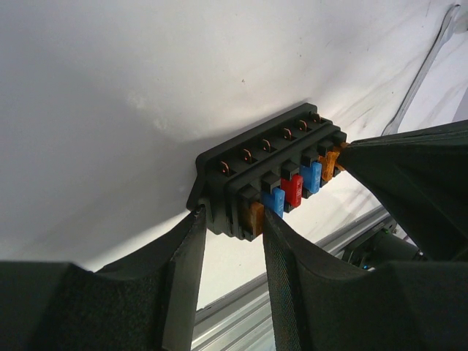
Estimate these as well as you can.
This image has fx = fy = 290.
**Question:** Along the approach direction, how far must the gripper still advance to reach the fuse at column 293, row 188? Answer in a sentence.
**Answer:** The fingertips would draw level with the fuse at column 293, row 188 after a forward move of 1.3 cm.

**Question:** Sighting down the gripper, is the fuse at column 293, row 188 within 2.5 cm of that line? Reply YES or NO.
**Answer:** NO

